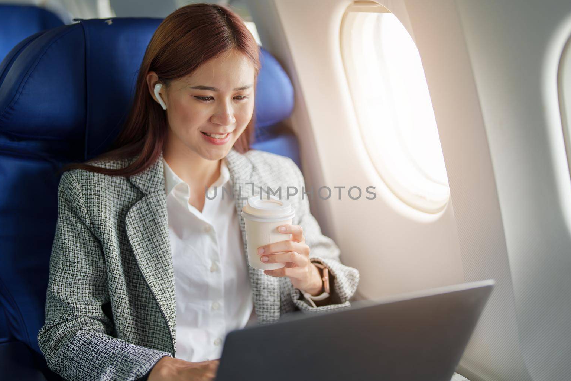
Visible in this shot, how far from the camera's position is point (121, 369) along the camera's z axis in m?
1.19

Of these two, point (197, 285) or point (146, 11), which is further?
point (146, 11)

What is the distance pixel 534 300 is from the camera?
121 cm

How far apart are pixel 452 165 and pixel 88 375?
1.02 m

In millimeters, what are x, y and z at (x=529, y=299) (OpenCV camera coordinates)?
(577, 256, 1219)

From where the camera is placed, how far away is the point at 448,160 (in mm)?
1305

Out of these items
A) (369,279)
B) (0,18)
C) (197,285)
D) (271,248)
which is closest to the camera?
(271,248)

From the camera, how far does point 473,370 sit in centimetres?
144

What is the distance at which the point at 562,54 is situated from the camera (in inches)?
40.8

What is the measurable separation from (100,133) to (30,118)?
0.61 feet

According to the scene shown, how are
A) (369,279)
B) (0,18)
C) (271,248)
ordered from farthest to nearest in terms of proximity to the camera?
1. (0,18)
2. (369,279)
3. (271,248)

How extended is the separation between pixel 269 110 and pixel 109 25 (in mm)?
574

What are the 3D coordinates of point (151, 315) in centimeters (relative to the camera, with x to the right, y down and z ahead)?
(-36, 33, 138)

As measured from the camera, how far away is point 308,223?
5.58 feet

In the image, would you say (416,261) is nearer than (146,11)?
Yes

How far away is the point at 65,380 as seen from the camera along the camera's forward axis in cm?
143

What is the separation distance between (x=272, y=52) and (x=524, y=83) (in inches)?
41.6

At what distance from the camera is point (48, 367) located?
4.47ft

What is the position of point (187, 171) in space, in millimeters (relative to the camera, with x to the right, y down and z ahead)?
(-290, -55, 1536)

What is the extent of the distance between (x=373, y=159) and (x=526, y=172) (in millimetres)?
715

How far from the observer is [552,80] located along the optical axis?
1.06 m

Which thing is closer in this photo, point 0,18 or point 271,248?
point 271,248

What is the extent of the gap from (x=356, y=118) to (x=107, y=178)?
895 millimetres
